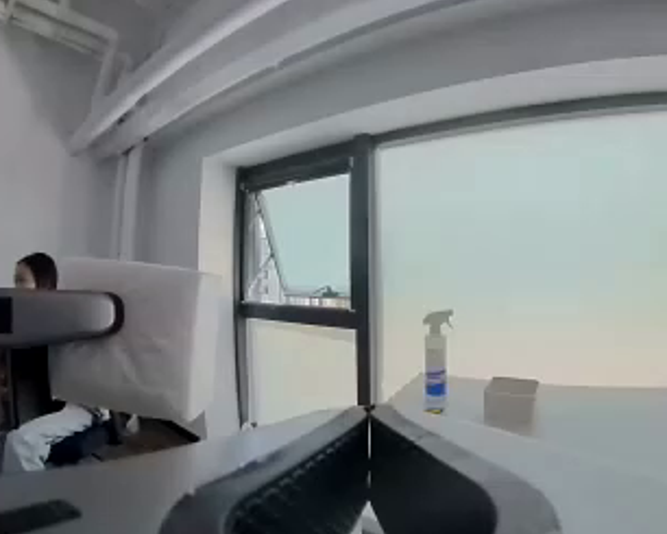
**which one is more distant pixel (140, 90) or pixel (655, 306)**
Given pixel (140, 90) and pixel (655, 306), the farther one from the lens is pixel (140, 90).

**Taking depth into account, what's the distance between the box at (506, 404) and pixel (572, 336) in cm?**
The distance of the box at (506, 404) from pixel (572, 336) is about 66 cm.

**Give the depth of pixel (210, 234) relative to the camera. [cm]**
Pixel (210, 234) is at a depth of 187 cm.

